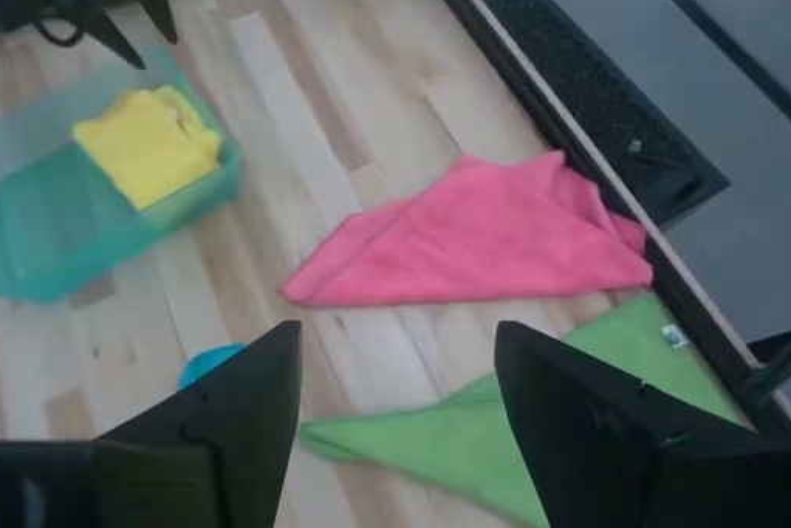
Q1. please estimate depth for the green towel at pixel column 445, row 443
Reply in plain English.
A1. Relative to the camera, the green towel at pixel column 445, row 443 sits at a depth of 43.0 cm.

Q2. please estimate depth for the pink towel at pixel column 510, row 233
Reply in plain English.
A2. Relative to the camera, the pink towel at pixel column 510, row 233 sits at a depth of 51.3 cm.

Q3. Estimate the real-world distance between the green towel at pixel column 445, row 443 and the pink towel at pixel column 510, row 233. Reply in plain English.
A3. As the crow flies, the green towel at pixel column 445, row 443 to the pink towel at pixel column 510, row 233 is 21.7 cm.

